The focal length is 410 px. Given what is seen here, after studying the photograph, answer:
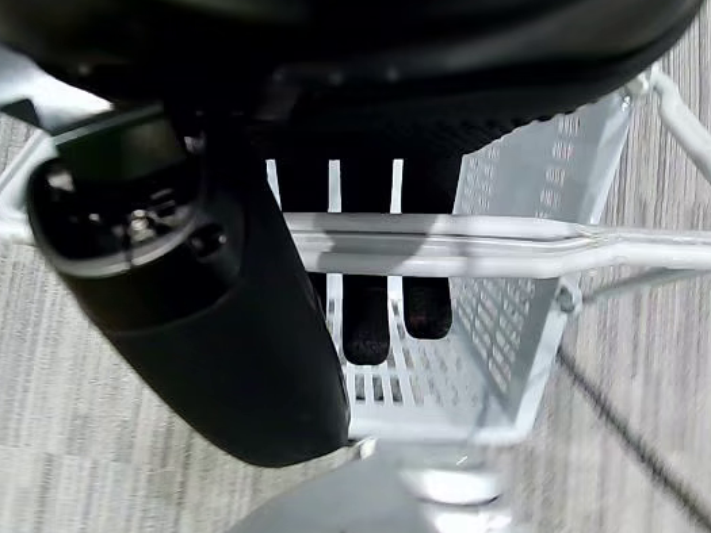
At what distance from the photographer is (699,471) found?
63.0 centimetres

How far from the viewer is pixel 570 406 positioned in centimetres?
64.5

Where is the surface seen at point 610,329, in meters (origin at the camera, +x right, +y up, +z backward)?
(0.402, -0.101, -0.662)

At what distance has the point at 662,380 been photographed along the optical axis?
0.650 m

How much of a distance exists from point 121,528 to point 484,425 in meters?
0.638

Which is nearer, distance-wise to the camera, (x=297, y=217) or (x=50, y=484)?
(x=297, y=217)

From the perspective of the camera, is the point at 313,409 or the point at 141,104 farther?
the point at 313,409

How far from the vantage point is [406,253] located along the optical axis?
0.355 ft

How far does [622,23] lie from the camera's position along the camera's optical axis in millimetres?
54

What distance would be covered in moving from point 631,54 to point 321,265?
0.237 feet

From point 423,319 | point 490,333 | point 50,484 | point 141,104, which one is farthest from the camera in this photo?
point 50,484

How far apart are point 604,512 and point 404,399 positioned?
1.708ft

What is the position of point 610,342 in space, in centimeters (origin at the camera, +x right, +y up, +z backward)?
(40.1, -12.2, -65.9)

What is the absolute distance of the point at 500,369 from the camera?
1.079ft

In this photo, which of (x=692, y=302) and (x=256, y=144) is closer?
(x=256, y=144)

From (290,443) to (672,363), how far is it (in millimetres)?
766

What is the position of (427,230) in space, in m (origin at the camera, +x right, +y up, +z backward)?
(0.019, 0.009, -0.109)

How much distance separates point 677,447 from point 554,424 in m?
0.188

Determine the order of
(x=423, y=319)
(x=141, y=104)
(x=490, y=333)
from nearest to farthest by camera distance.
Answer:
(x=141, y=104), (x=423, y=319), (x=490, y=333)

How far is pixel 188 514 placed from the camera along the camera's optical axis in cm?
61.8

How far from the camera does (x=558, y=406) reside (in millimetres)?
645

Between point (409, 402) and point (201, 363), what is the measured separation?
293mm

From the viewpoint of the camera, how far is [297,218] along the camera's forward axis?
10.3cm
